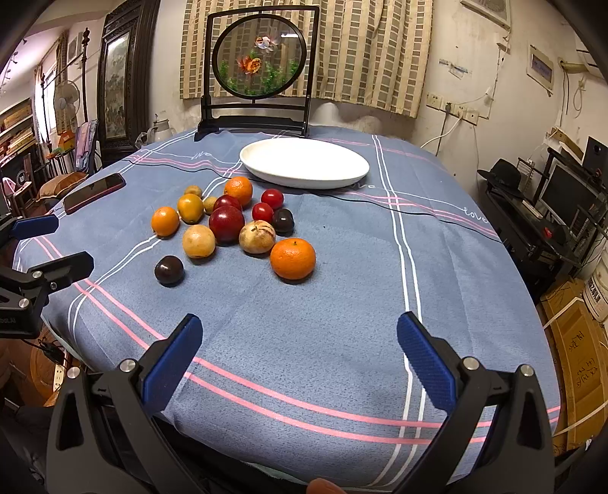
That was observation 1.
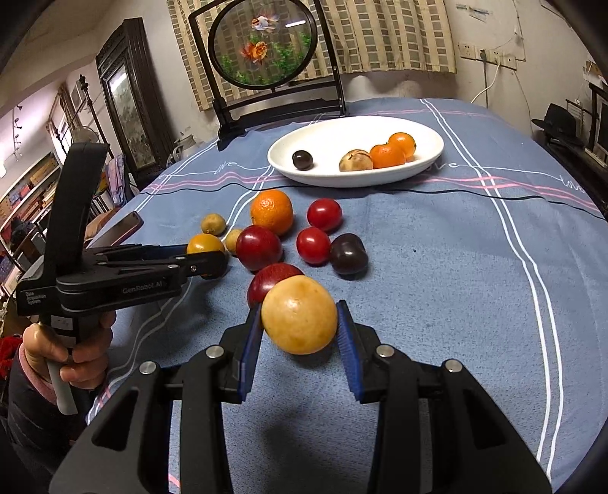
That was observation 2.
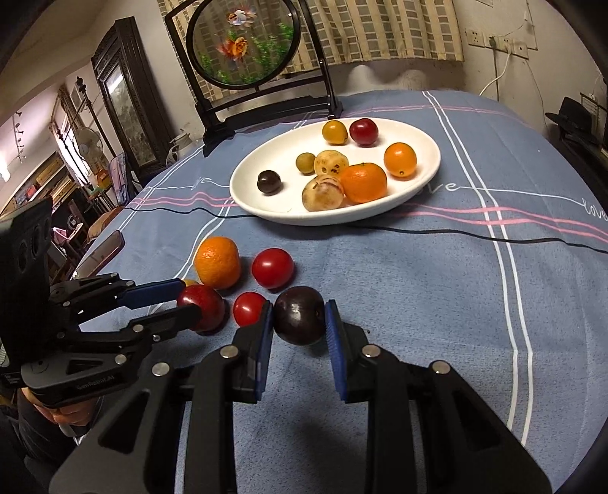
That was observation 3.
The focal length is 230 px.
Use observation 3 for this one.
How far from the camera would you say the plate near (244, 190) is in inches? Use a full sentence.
The camera sees the plate near (244, 190) at a depth of 10.6 in.
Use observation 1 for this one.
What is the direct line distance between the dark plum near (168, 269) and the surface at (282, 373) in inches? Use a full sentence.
Taking depth into account, the dark plum near (168, 269) and the surface at (282, 373) are 5.6 in apart.
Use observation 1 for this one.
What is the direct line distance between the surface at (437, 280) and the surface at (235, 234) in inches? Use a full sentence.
The Euclidean distance from the surface at (437, 280) to the surface at (235, 234) measures 9.4 in.
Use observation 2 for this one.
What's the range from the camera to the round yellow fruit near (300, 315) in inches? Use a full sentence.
Measured from the camera, the round yellow fruit near (300, 315) is 3.9 in away.
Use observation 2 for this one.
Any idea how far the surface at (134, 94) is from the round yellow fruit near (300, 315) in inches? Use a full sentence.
Going straight from the surface at (134, 94) to the round yellow fruit near (300, 315) covers 72.8 in.
